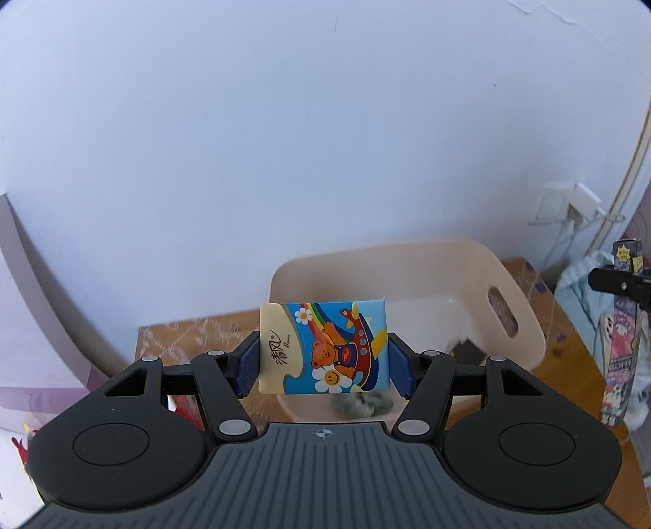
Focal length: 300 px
Find the real distance, not the image one, between the brown patterned tabletop near x=195, y=330 and the white wall near x=285, y=143. Use centimeters. A rough figure will do. Answer: 28
Camera-to-white wall near x=285, y=143 range, in centimeters? A rough figure will do. Answer: 28
Which one is deeper in the image, the beige handled basket near x=508, y=285 or the surface at x=350, y=348? Answer: beige handled basket near x=508, y=285
depth from camera for the brown patterned tabletop near x=195, y=330
Use centimeters. A rough figure will do. Answer: 40
How far does the surface at x=160, y=229 lie from the point of view of this shot, in centimeters? A rough figure will do. Answer: 31
What's the range from the camera to the cartoon-bear tissue pack near x=325, y=348, in centimeters? A rough figure will do. Answer: 12
How far is the surface at x=539, y=342 from where the picture was taken, in centimeters? A rough figure will do. Answer: 26
